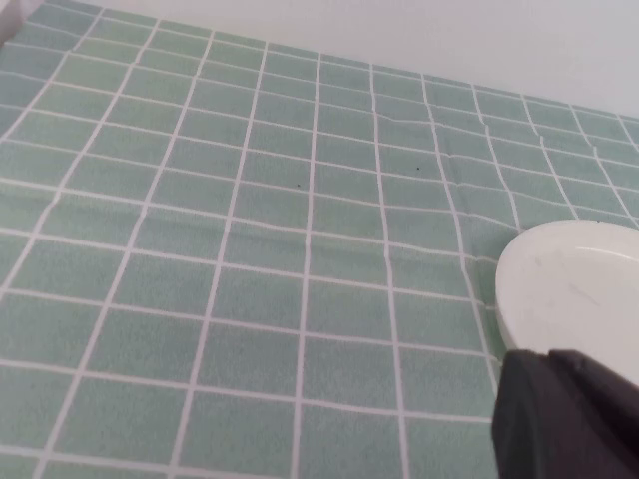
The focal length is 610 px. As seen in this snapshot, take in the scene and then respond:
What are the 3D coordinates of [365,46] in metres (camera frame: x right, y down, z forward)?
(0.052, -0.237, 0.726)

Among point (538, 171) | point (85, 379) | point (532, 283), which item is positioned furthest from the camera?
point (538, 171)

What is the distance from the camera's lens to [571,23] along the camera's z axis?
2.251 feet

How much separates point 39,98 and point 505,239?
0.430 metres

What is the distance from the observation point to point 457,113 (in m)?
0.677

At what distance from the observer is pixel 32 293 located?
383 mm

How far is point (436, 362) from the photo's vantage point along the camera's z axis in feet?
1.276

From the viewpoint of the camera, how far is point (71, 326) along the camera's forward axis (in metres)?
0.370

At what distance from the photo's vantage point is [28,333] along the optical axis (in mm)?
360

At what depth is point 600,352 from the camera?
0.424 metres

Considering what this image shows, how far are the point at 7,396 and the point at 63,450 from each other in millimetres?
47

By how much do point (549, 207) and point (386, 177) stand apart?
151 millimetres

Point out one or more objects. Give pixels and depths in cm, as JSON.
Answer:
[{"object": "white plate", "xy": [575, 289], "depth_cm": 47.3}]

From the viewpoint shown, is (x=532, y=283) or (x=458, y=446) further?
(x=532, y=283)

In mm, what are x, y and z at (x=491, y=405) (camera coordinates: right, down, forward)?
(103, 97, 370)

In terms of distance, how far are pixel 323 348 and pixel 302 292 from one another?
0.051 m

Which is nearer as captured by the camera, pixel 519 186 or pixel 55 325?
pixel 55 325

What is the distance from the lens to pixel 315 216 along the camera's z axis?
0.492m
